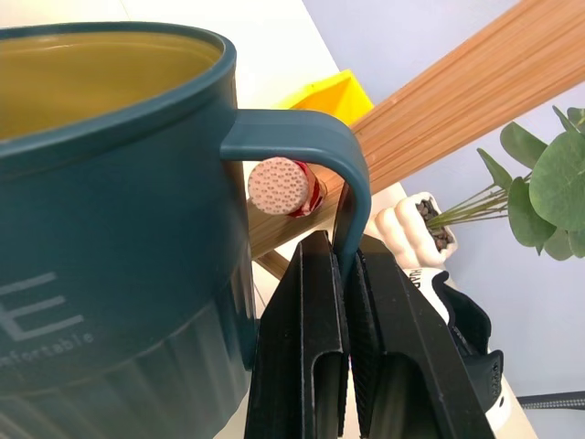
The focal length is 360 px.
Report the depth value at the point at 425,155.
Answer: ~113 millimetres
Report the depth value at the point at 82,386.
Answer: ~73 millimetres
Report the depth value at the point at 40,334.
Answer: ~62 millimetres
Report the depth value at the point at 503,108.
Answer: ~101 millimetres
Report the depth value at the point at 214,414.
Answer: ~104 millimetres
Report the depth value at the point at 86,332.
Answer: ~66 millimetres
